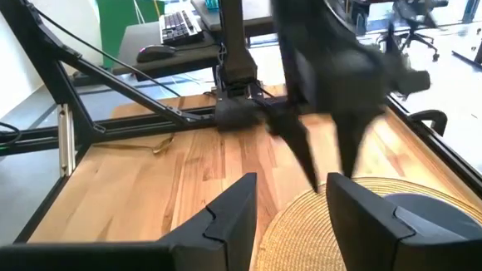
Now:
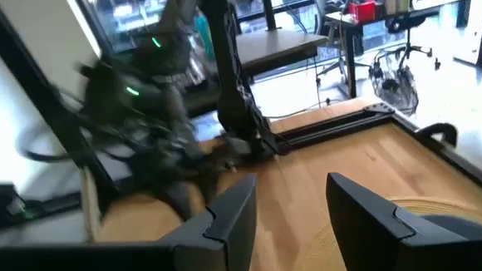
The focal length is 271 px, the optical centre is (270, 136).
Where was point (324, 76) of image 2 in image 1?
hidden
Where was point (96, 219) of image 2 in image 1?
[72, 160]
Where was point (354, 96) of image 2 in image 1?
hidden
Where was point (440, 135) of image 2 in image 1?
[430, 122]
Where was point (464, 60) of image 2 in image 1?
[463, 55]
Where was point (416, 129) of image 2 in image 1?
[408, 113]
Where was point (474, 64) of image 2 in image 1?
[472, 61]
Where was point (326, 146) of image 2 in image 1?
[316, 118]
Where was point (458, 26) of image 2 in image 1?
[464, 20]
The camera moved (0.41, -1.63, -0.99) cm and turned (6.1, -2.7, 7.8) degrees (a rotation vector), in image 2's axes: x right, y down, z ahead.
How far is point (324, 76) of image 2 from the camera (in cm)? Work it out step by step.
In image 1: hidden, so can't triangulate
Depth ≈ 326.0 cm
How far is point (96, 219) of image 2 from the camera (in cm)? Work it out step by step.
In image 1: (72, 160)
Lens distortion: small
Corrected for the turn = (72, 160) rotated by (-6.1, 2.7, -7.8) degrees = (94, 214)
Disparity in y = 214 - 219 = -5 px, too small to triangulate
Depth ≈ 58.2 cm
